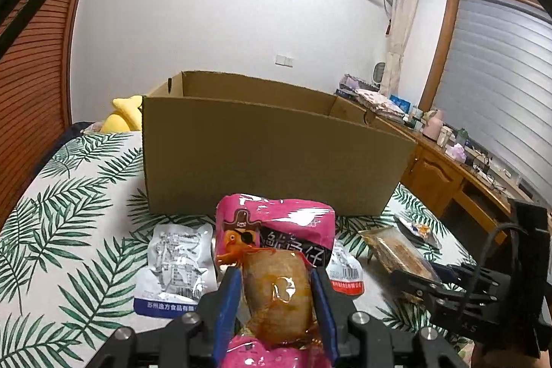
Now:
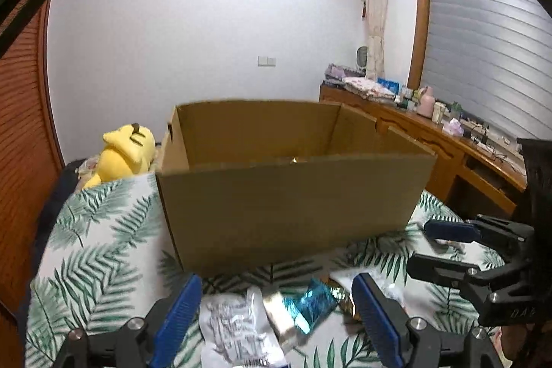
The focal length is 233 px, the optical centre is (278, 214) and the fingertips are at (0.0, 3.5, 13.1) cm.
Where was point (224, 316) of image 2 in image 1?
[170, 242]
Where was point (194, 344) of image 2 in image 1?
[137, 267]
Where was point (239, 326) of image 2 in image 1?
[181, 253]
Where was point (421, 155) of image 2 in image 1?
[400, 137]
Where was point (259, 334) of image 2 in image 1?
[200, 267]
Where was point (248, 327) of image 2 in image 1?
[190, 256]
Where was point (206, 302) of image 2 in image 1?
[160, 231]
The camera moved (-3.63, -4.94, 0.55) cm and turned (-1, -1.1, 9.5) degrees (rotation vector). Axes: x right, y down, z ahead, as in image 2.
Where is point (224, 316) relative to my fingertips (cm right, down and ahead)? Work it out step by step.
Same point in image 1: (170, 242)
Lens distortion: too large to triangulate
Depth by eye ≈ 17.5 cm
Right of the camera ≈ -4.4 cm
Down from the camera ≈ 8.4 cm
From the fingertips = (right, down, depth) - fingertips = (-4.4, 8.4, 17.5) - (0.0, 3.5, 13.1) = (-4.4, 4.9, 4.4) cm
Between the fingers? no
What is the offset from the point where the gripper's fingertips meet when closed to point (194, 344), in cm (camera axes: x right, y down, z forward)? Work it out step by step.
Same point in image 1: (137, 267)
Lens distortion: too large to triangulate
Depth by eye ≈ 16.6 cm
Right of the camera ≈ -7.1 cm
Down from the camera ≈ 11.0 cm
From the fingertips = (right, down, depth) - fingertips = (-7.1, 11.0, 16.6) - (0.0, 3.5, 13.1) = (-7.1, 7.5, 3.5) cm
Between the fingers? no
